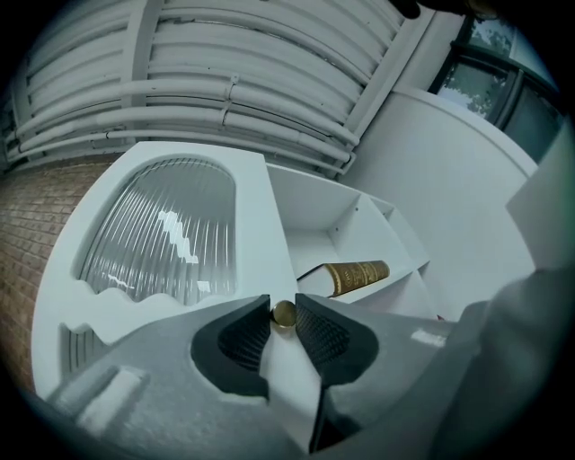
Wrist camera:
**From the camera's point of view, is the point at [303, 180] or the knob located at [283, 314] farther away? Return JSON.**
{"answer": "point at [303, 180]"}

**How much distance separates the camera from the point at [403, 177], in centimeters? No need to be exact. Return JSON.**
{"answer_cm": 79}

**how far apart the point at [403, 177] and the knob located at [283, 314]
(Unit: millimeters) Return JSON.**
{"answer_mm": 1200}

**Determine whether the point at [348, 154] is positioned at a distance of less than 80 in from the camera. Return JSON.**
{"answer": true}

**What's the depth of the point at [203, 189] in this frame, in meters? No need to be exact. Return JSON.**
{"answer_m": 0.18}

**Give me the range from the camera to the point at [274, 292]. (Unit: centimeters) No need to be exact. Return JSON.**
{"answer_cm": 12}

